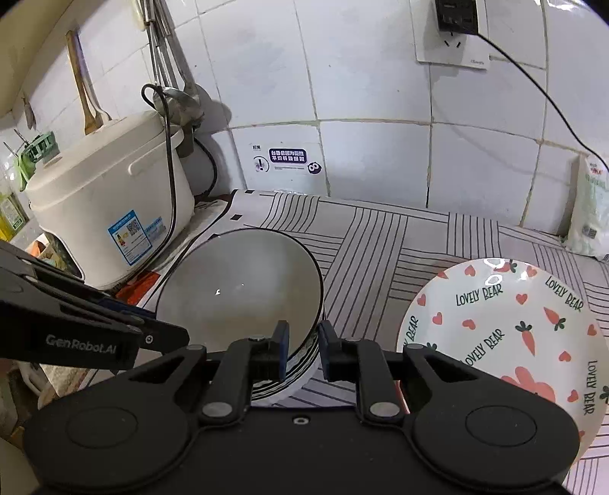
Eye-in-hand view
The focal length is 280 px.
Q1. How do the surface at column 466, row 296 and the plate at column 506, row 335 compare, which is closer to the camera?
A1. The plate at column 506, row 335.

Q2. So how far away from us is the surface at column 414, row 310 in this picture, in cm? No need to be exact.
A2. About 20 cm from the camera.

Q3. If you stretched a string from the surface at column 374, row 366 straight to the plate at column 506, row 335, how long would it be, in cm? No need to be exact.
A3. That's roughly 19 cm.

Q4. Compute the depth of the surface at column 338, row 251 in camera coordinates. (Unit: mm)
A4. About 336 mm from the camera.

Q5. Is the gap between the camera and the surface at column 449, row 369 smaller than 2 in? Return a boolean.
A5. false

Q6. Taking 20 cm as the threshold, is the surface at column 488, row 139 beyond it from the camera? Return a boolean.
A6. true

